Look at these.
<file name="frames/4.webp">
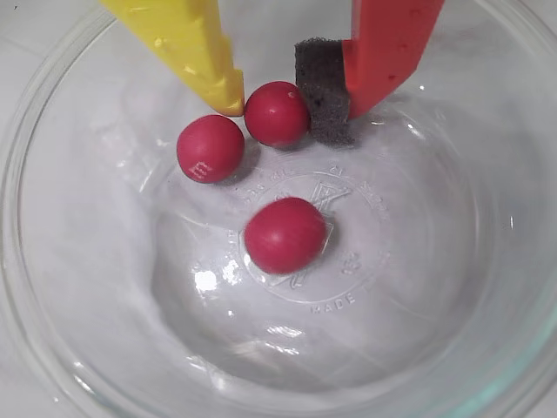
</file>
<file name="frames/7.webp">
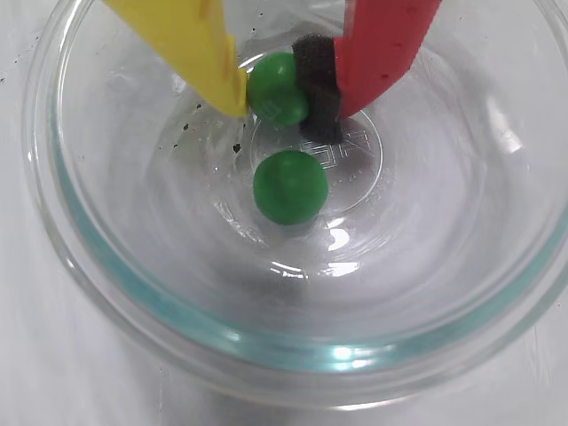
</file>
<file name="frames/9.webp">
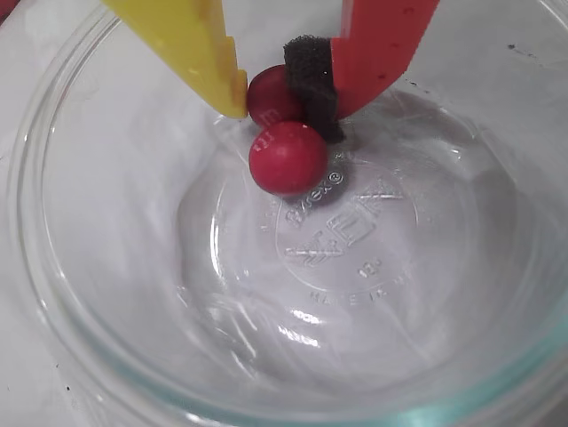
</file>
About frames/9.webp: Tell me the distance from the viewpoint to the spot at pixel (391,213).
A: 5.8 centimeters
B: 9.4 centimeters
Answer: B
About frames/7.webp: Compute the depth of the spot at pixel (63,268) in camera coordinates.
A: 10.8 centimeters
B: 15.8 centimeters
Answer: A
